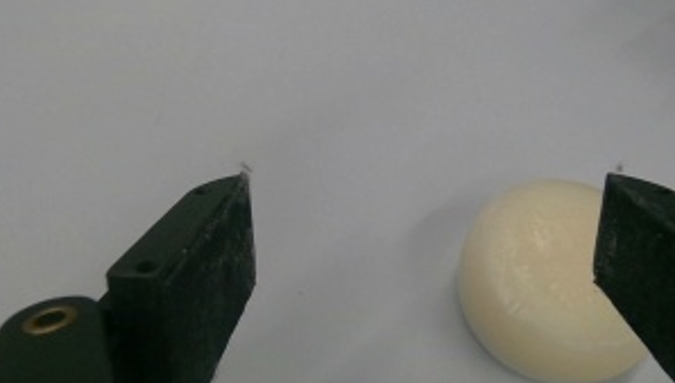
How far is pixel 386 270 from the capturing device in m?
0.187

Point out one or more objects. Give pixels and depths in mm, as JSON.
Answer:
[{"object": "ball", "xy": [542, 282], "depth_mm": 145}]

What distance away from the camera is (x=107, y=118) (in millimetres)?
237

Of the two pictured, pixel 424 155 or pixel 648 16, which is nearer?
pixel 424 155

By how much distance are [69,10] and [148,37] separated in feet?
0.185

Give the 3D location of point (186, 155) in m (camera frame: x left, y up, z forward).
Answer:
(0.066, 0.016, 0.223)

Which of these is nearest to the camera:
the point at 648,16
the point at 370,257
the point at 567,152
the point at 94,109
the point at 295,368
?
the point at 295,368

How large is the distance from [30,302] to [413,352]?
0.139 meters

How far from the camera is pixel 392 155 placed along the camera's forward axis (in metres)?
0.218

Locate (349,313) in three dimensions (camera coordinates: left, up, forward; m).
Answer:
(-0.005, -0.044, 0.178)

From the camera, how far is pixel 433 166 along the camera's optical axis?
214 millimetres

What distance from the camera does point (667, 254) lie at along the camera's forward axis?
2.93 inches

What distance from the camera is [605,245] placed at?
0.091m

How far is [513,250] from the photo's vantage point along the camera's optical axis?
0.152m

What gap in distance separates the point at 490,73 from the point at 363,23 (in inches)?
3.00

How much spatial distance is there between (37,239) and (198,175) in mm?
65

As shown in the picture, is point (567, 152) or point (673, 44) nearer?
point (567, 152)

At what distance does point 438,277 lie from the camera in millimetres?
184
